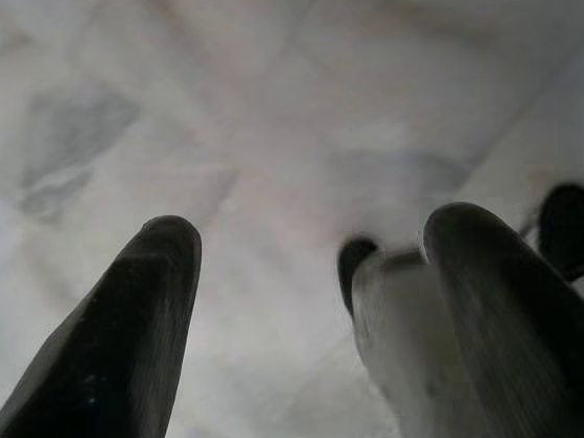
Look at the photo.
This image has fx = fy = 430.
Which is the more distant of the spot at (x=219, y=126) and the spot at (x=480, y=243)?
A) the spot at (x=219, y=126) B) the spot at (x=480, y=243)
A)
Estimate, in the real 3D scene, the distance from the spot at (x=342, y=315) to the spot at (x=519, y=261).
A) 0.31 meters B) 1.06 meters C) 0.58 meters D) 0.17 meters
C)
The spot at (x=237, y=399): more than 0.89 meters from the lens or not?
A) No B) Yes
A)
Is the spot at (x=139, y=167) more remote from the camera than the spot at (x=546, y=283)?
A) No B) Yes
B)
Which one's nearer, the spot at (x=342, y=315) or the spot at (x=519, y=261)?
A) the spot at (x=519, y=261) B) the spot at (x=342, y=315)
A)
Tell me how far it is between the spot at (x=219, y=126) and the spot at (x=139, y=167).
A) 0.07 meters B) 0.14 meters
B)
